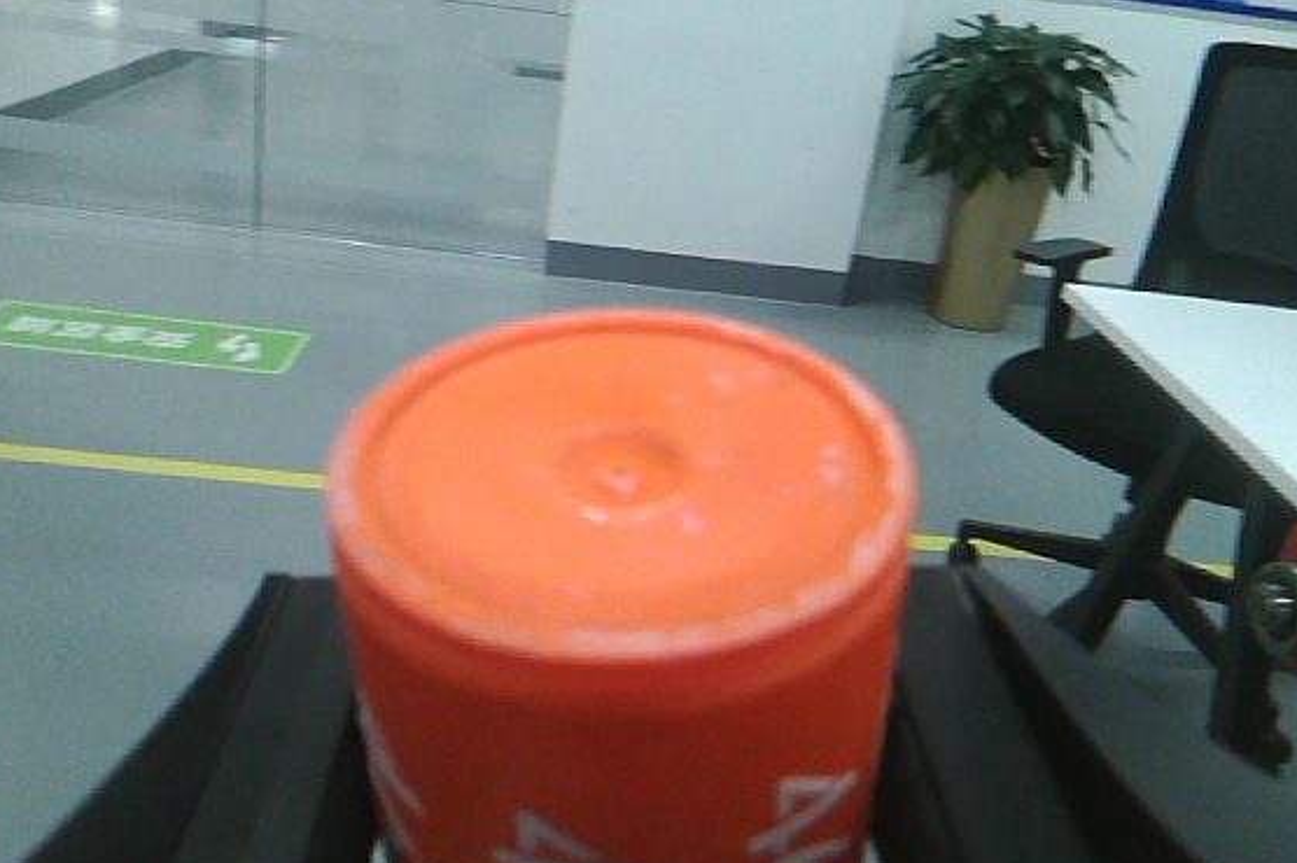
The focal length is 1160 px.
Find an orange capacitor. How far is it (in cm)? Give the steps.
Location: (621, 488)
Opposite edges: (344, 620), (901, 620)
Span in pixels = 901 - 344 = 557 px
Physical span ≈ 4.0 cm
Distance from the camera = focal length * physical span / span in pixels = 1160 * 4.0 / 557 = 8.3 cm
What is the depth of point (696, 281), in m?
3.585
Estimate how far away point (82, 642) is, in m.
1.685
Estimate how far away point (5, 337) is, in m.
2.679
